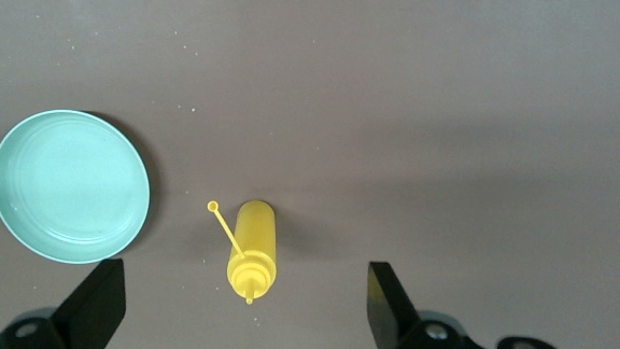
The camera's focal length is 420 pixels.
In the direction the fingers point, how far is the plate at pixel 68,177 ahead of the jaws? 36 cm along the approach axis.
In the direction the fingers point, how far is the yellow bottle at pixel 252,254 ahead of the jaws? 22 cm along the approach axis.
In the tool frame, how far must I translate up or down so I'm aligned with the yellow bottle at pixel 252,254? It's 10 cm down.
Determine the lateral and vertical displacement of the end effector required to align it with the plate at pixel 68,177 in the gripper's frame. Move the gripper 25 cm to the left and 6 cm down.
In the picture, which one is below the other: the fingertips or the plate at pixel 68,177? In the picture, the fingertips are below the plate at pixel 68,177.
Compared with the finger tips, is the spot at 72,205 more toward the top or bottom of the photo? The spot at 72,205 is nearer the top of the photo than the finger tips.
